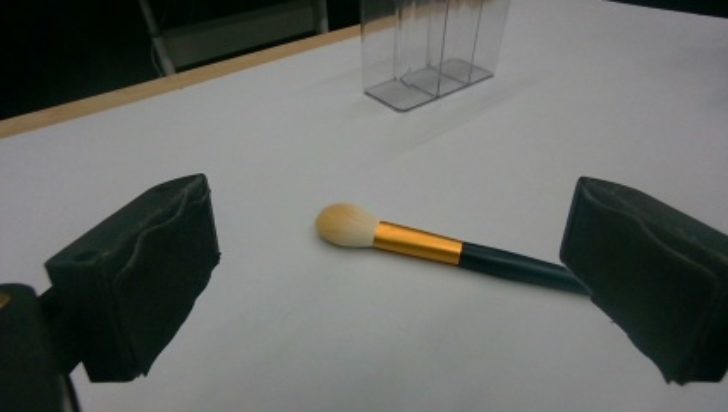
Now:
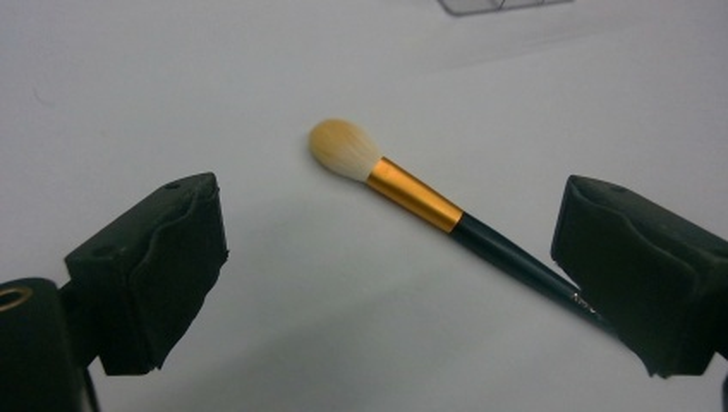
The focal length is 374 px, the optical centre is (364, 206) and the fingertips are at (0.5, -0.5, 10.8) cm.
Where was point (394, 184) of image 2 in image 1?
[397, 239]
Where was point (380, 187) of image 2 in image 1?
[386, 246]
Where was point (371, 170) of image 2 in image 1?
[374, 234]
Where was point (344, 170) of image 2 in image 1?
[351, 241]
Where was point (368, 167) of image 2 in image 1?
[370, 232]
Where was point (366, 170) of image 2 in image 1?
[370, 235]
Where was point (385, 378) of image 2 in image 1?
out of view
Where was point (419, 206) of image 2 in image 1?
[424, 250]
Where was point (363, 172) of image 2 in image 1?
[367, 237]
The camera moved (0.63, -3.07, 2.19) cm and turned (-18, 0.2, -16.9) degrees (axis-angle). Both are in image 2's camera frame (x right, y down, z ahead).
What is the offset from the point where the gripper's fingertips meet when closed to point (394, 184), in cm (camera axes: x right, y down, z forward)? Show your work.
Match in image 1: (397, 239)
Lens distortion: small
With the camera's turn undone = (397, 239) rotated by (18, -0.2, 16.9) degrees = (403, 130)
Disparity in y = 130 − 184 = -54 px
Pixels from centre = 130 − 206 = -76 px
Depth = (focal length × move down − pixels from centre × move ahead) ÷ disparity = (374 × (-3.07) − (-76) × 2.19) ÷ (-54) = (-1148.18 − (-166.44)) ÷ (-54) = -981.74 ÷ (-54) = 18.2 cm
Right of the camera = (x − centre x) × depth ÷ focal length = (394 − 364) × 18.2 ÷ 374 = 1.5 cm
Down from the camera = (y − centre y) × depth ÷ focal length = (184 − 206) × 18.2 ÷ 374 = -1.1 cm
Offset = (right, down, depth) − fingertips = (1.5, -1.1, 18.2) − (0.5, -0.5, 10.8) = (1.0, -0.6, 7.4) cm
Between the fingers? no
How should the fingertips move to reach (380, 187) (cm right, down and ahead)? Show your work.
Match in image 1: (386, 246)
Lens distortion: small
With the camera's turn undone = (386, 246) rotated by (18, -0.2, 16.9) degrees = (390, 134)
Disparity in y = 134 − 187 = -53 px
Pixels from centre = 134 − 206 = -72 px
Depth = (focal length × move down − pixels from centre × move ahead) ÷ disparity = (374 × (-3.07) − (-72) × 2.19) ÷ (-53) = (-1148.18 − (-157.68)) ÷ (-53) = -990.5 ÷ (-53) = 18.7 cm
Right of the camera = (x − centre x) × depth ÷ focal length = (380 − 364) × 18.7 ÷ 374 = 0.8 cm
Down from the camera = (y − centre y) × depth ÷ focal length = (187 − 206) × 18.7 ÷ 374 = -1.0 cm
Offset = (right, down, depth) − fingertips = (0.8, -1.0, 18.7) − (0.5, -0.5, 10.8) = (0.3, -0.5, 7.9) cm
Between the fingers? no
